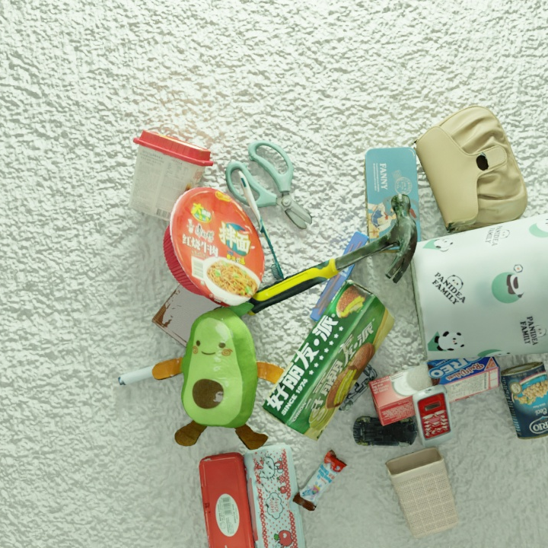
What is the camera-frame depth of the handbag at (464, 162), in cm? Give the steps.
Opposite edges: (454, 113), (497, 223)
True size parallel to the image plane ≈ 19.3 cm
Size in the image = √((497 − 454)² + (223 − 113)²) = 118 px
Focal length ≈ 700 px
Distance = focal length × true size / size in the image = 700 × 19.3 / 118 = 114.5 cm
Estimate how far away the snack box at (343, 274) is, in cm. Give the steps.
Opposite edges: (363, 233), (314, 321)
True size parallel to the image plane ≈ 16.3 cm
Size in the image = √((363 − 314)² + (321 − 233)²) = 101 px
Distance = focal length × true size / size in the image = 700 × 16.3 / 101 = 113.0 cm
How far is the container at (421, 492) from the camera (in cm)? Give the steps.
Opposite edges: (411, 452), (436, 532)
True size parallel to the image plane ≈ 13.4 cm
Size in the image = √((436 − 411)² + (532 − 452)²) = 84 px
Distance = focal length × true size / size in the image = 700 × 13.4 / 84 = 111.7 cm
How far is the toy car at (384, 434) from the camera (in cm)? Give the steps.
Opposite edges: (352, 430), (417, 431)
True size parallel to the image plane ≈ 10.7 cm
Size in the image = √((417 − 352)² + (431 − 430)²) = 65 px
Distance = focal length × true size / size in the image = 700 × 10.7 / 65 = 115.2 cm
